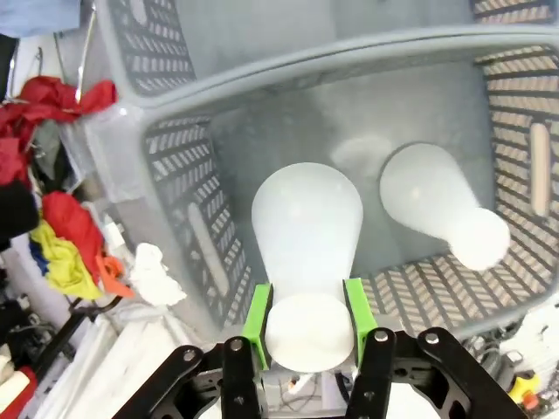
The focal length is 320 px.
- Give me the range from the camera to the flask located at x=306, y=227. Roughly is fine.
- About 18 centimeters from the camera.
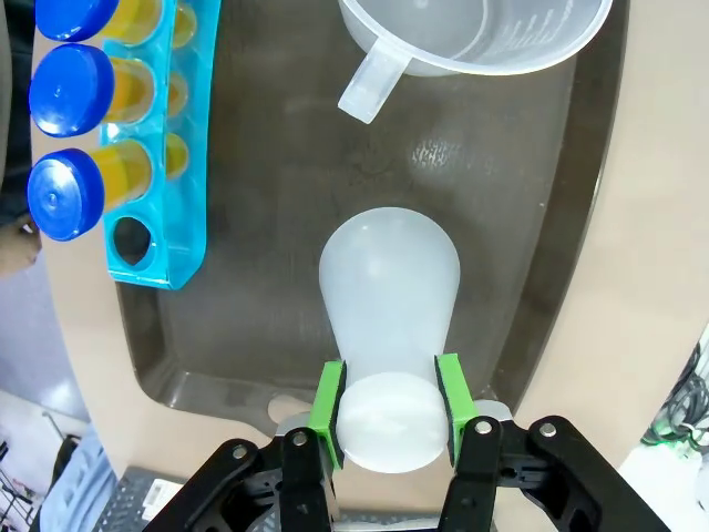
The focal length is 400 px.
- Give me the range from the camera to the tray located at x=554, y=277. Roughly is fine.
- About 24 centimeters from the camera.
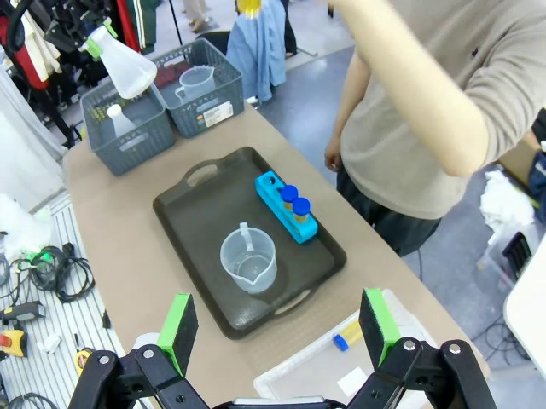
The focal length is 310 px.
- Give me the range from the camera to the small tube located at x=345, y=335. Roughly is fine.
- About 54 centimeters from the camera.
